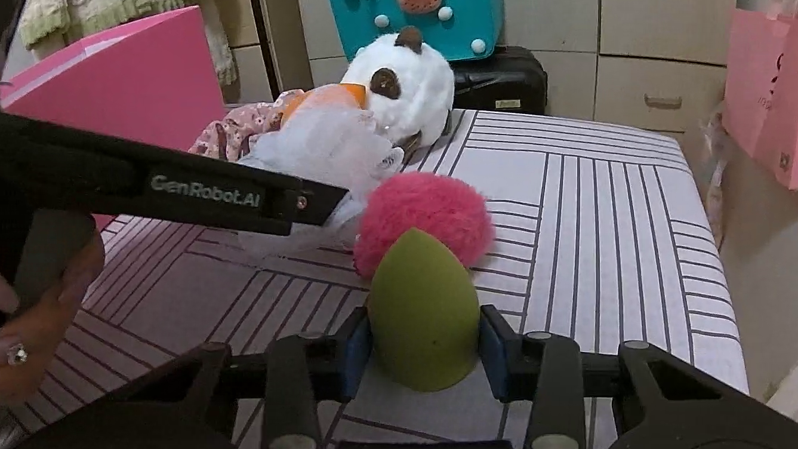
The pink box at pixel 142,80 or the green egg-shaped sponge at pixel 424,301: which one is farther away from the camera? The pink box.
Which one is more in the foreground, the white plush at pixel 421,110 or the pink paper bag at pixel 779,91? The white plush is closer to the camera.
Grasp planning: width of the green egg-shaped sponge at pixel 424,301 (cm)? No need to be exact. 3 centimetres
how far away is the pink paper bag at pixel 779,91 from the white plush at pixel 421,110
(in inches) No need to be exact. 26 inches or so.
